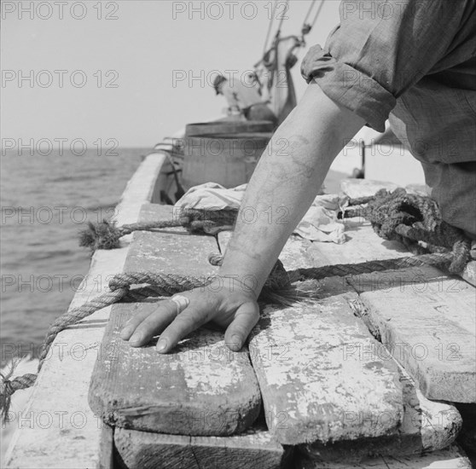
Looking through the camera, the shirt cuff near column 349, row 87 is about 4.5 ft away.
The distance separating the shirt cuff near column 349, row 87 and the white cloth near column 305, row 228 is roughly 1.6 ft.
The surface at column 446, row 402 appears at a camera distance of 4.0 ft.
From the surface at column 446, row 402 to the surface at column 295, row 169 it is 1.3 ft.
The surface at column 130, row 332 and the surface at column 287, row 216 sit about 0.9 ft from each other.
